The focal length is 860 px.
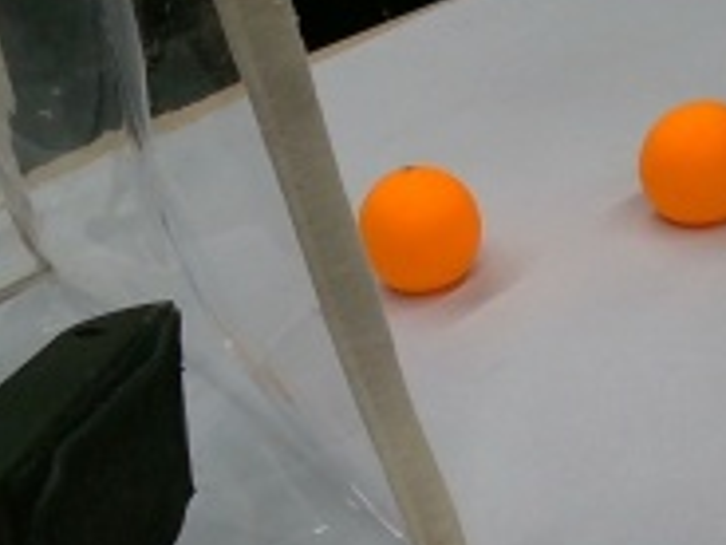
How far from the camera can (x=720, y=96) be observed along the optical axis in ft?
1.25

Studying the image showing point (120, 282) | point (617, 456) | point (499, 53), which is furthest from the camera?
point (499, 53)

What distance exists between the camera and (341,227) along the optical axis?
5.67 inches

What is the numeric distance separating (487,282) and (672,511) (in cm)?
11.6

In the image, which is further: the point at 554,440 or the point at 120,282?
the point at 120,282

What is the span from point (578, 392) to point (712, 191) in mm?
92

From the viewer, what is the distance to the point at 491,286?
27.6 centimetres

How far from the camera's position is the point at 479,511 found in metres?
0.19

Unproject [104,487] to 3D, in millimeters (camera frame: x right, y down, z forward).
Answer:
(-24, 21, 82)

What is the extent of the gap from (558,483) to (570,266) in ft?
0.33

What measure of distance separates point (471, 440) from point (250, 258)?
0.08 metres

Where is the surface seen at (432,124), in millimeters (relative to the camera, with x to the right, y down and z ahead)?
(34, -70, 417)

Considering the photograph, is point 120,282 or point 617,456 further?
point 120,282

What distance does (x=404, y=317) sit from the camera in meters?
0.27

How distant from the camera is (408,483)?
0.17m

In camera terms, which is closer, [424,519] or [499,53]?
[424,519]

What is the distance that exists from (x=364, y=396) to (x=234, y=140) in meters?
0.05

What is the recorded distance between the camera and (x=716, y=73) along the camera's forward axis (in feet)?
1.35

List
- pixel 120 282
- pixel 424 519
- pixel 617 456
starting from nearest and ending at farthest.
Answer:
1. pixel 424 519
2. pixel 617 456
3. pixel 120 282

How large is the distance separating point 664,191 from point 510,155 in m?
0.10

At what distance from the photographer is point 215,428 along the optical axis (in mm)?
241

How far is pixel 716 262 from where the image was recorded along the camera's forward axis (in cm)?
26.2

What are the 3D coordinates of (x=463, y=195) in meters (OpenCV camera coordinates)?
(0.032, -0.024, 0.270)
